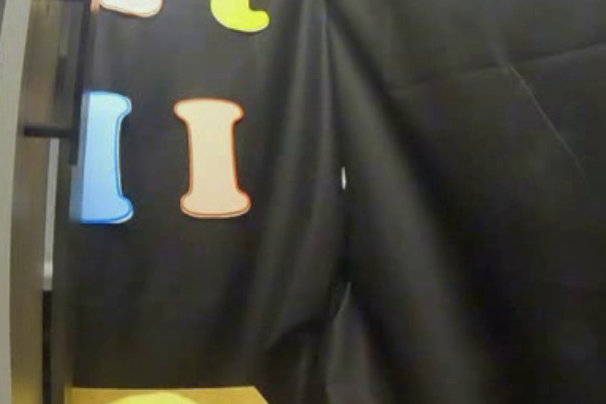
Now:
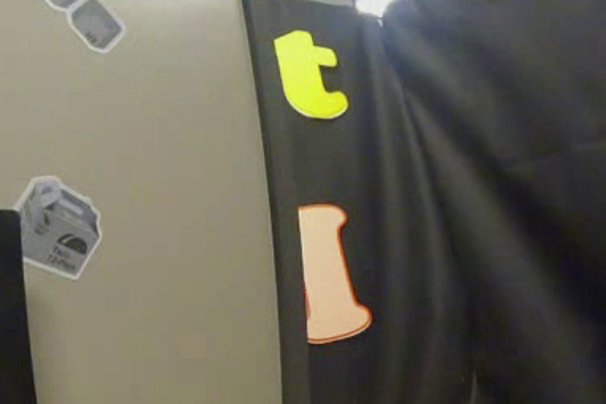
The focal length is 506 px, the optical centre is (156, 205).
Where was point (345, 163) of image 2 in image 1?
[255, 70]
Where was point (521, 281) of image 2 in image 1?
[392, 193]
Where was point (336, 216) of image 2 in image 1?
[233, 112]
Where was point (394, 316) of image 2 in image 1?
[279, 208]
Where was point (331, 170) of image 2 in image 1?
[238, 73]
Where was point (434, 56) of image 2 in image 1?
out of view
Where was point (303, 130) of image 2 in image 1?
[215, 38]
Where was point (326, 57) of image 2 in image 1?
out of view
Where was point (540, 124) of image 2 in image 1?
[426, 52]
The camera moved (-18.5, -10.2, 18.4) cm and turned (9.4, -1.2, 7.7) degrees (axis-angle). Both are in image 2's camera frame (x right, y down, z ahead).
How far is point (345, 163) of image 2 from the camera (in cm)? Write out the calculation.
Same point in image 1: (255, 70)
Lens distortion: too large to triangulate
Estimated depth ≈ 102.0 cm
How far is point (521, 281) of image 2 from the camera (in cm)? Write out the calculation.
Same point in image 1: (392, 193)
Lens distortion: too large to triangulate
Estimated depth ≈ 78.0 cm
